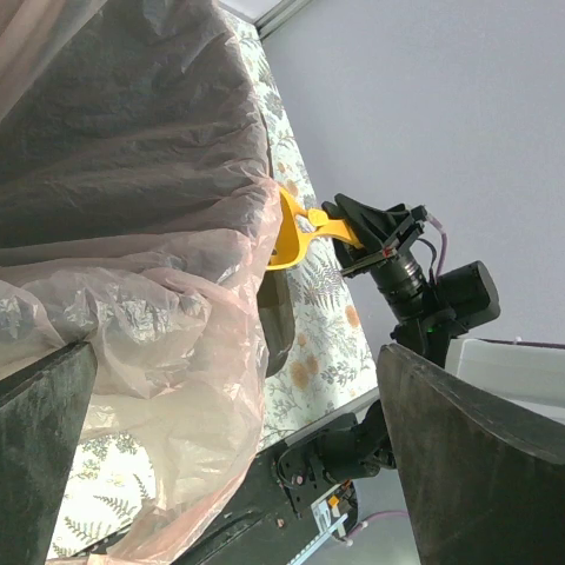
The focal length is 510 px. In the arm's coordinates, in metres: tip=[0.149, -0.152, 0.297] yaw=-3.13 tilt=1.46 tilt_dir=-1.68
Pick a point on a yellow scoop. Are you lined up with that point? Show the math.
Yellow scoop: pixel (294, 238)
Going straight down, the gripper lands at: (179, 373)
Offset right in the image ≈ 0.244 m
Offset up in the image ≈ 0.250 m
Image right, in the arm's axes = (cos(yaw), sin(yaw)) = (cos(-3.13), sin(-3.13)) = (-1.000, -0.012)
Image up, in the arm's axes = (-sin(yaw), cos(yaw)) = (0.012, -1.000)
Move = offset right × image right + offset up × image up = 0.244 × (-1.000, -0.012) + 0.250 × (0.012, -1.000) = (-0.241, -0.253) m
Goal = tip + move = (0.149, -0.152) + (-0.241, -0.253) = (-0.092, -0.405) m
Length of the move = √((-0.241)² + (-0.253)²) = 0.349 m
Lined up (within 0.02 m)? 0.349 ≥ 0.02, so no
